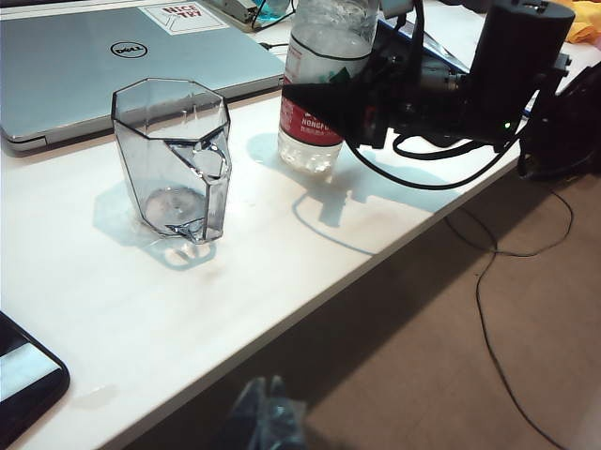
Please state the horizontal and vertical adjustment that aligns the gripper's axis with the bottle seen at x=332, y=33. The sideways and vertical offset from the gripper's axis to the bottle seen at x=332, y=33 is 2.5 centimetres right and 4.9 centimetres up.
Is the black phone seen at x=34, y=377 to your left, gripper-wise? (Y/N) Y.
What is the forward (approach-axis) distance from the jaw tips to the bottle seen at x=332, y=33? Ignoring sideways offset, the bottle seen at x=332, y=33 is ahead of the fingertips along the approach axis by 30.2 centimetres.
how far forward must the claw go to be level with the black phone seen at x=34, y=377 The black phone seen at x=34, y=377 lies ahead of the gripper tips, along the gripper axis, by 10.8 centimetres.
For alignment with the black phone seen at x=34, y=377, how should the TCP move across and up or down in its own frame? Aligning the claw with the black phone seen at x=34, y=377 in the gripper's frame takes 15.1 centimetres left and 11.8 centimetres down.
